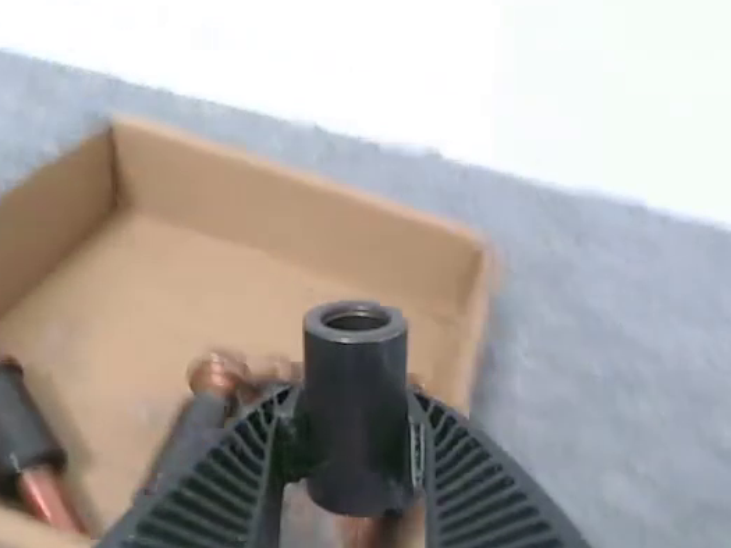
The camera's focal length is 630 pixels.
Of pixel (213, 449) and pixel (297, 220), the one sitting further away is pixel (297, 220).
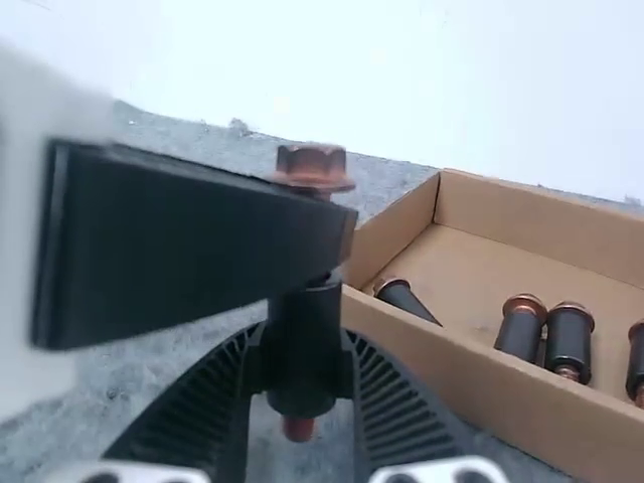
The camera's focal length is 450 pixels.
Of pixel (501, 447) and pixel (558, 44), the one sitting further away is pixel (558, 44).
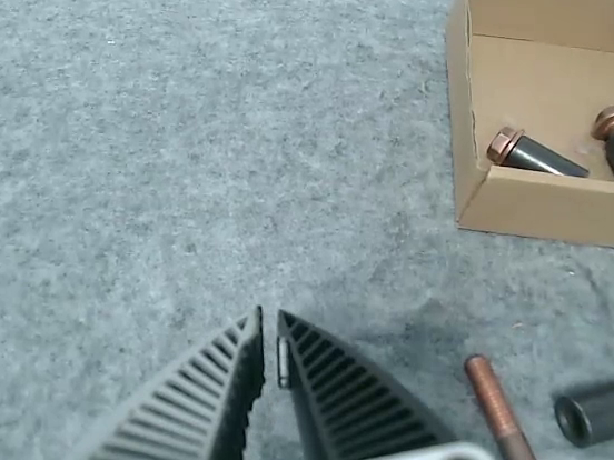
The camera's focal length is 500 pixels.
Of pixel (295, 237) and pixel (565, 5), the one sitting further away is pixel (565, 5).
